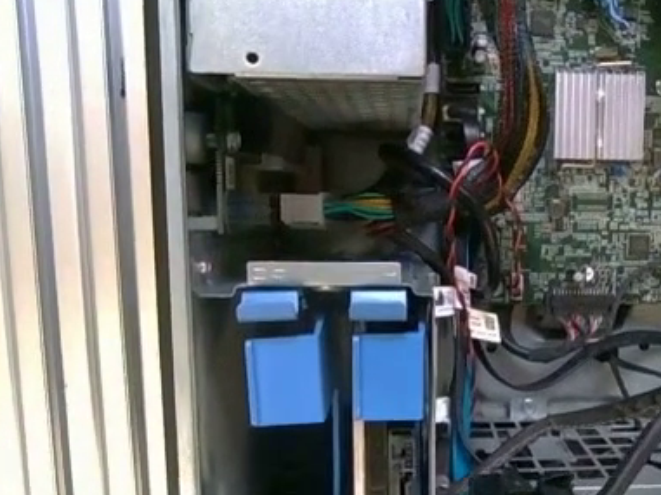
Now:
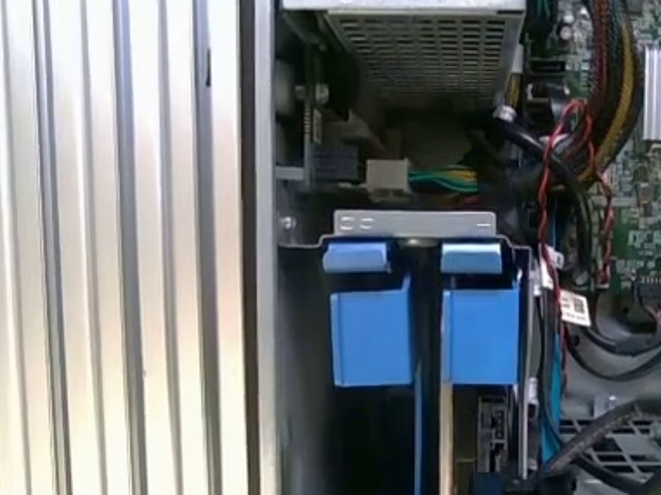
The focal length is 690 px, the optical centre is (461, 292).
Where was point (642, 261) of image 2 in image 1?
[554, 273]
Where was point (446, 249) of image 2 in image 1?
[355, 296]
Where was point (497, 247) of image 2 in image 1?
[402, 294]
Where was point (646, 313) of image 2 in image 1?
[557, 322]
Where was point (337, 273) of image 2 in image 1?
[250, 322]
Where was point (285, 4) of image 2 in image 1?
[192, 67]
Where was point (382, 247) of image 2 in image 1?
[294, 295]
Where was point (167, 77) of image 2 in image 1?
[80, 88]
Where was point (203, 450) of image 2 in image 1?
[130, 459]
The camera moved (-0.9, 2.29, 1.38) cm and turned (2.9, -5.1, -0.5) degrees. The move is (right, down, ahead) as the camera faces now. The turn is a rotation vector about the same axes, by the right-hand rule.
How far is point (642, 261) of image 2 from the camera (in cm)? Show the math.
Same point in image 1: (554, 273)
Lens distortion: small
With the camera's turn undone = (554, 273) rotated by (-2.9, 5.1, 0.5) degrees = (617, 309)
Parallax in y = 309 - 261 = 48 px
Pixels from centre = 309 - 292 = 17 px
Depth = (focal length * move down - pixels from centre * move ahead) / parallax = (690 * 2.29 - 17 * 1.38) / 48 = (1580.1 - 23.46) / 48 = 1556.64 / 48 = 32.4 cm
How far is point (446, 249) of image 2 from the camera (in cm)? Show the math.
Same point in image 1: (355, 296)
Lens distortion: small
With the camera's turn undone = (355, 296) rotated by (-2.9, 5.1, 0.5) degrees = (417, 330)
Parallax in y = 330 - 249 = 81 px
Pixels from centre = 330 - 292 = 38 px
Depth = (focal length * move down - pixels from centre * move ahead) / parallax = (690 * 2.29 - 38 * 1.38) / 81 = (1580.1 - 52.44) / 81 = 1527.66 / 81 = 18.9 cm
